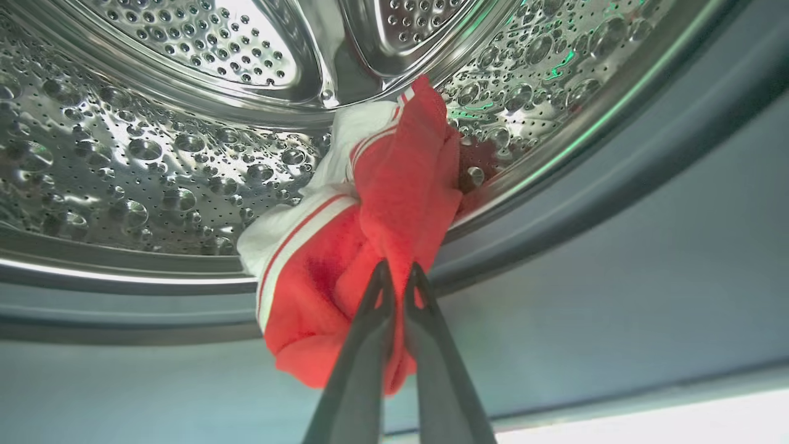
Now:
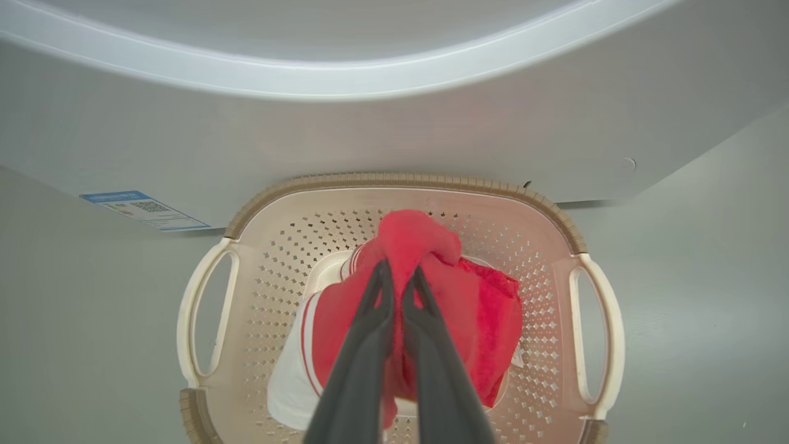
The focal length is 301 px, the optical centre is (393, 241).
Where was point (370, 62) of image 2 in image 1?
out of view
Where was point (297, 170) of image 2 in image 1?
out of view
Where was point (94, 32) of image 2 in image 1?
out of view
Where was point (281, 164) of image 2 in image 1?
out of view
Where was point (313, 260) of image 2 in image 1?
out of view
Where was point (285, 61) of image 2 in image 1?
out of view
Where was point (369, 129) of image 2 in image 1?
out of view
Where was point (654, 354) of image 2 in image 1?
out of view
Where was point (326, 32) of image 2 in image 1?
out of view
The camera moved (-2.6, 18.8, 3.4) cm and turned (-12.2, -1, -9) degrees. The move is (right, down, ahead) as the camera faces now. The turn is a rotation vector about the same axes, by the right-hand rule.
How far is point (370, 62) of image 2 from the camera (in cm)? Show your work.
Same point in image 1: out of view, so can't triangulate
Estimated depth ≈ 16.9 cm
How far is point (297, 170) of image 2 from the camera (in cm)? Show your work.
Same point in image 1: out of view, so can't triangulate
Estimated depth ≈ 24.9 cm
